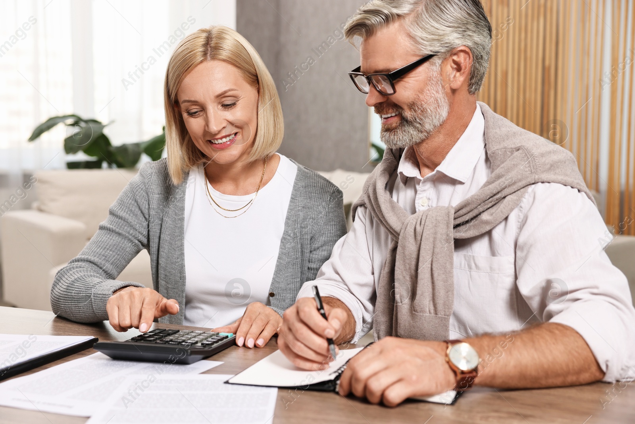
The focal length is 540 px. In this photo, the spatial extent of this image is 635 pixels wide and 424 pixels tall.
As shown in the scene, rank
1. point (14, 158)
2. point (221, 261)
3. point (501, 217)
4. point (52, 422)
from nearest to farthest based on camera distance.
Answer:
point (52, 422) < point (501, 217) < point (221, 261) < point (14, 158)

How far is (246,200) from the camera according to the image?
1.59 m

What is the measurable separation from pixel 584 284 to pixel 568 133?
9.27 feet

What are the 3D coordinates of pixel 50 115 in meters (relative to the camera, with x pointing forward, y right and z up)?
(3.92, -1.95, 0.70)

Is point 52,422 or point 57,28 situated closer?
point 52,422

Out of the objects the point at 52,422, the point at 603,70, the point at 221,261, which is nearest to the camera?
the point at 52,422

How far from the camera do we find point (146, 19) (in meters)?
4.20

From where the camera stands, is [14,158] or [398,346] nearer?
[398,346]

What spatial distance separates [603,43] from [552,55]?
11.5 inches

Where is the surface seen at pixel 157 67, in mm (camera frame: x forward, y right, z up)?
(4320, -1291, 1162)

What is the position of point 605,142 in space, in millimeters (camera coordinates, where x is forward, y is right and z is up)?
(3299, 1773, 430)

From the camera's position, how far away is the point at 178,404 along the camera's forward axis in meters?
0.77

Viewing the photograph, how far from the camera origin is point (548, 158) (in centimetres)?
108

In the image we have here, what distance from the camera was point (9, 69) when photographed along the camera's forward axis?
12.1ft

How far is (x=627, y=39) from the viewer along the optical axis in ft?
10.2

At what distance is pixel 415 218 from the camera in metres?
1.16

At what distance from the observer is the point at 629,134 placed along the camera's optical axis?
3.19m

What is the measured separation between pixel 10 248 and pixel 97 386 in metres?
3.13

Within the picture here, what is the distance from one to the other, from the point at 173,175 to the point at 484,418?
115 cm

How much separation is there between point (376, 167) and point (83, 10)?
339 cm

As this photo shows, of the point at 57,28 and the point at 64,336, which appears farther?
the point at 57,28

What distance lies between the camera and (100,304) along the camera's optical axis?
122cm

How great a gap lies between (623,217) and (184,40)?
9.54 feet
